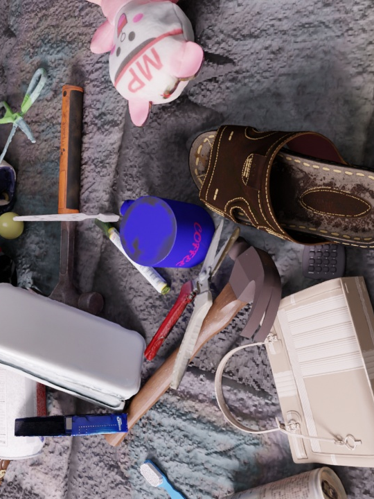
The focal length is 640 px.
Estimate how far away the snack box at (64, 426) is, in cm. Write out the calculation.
Opposite edges: (14, 428), (127, 422)
Real size across the line of sight ≈ 14.4 cm
Size in pixels = √((127 - 14)² + (428 - 422)²) = 113 px
Distance = focal length · real size / size in pixels = 640 · 14.4 / 113 = 81.6 cm
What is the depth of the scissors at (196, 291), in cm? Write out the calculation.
Opposite edges: (236, 227), (169, 387)
Real size across the line of sight ≈ 19.8 cm
Size in pixels = √((236 - 169)² + (387 - 227)²) = 173 px
Distance = focal length · real size / size in pixels = 640 · 19.8 / 173 = 73.2 cm
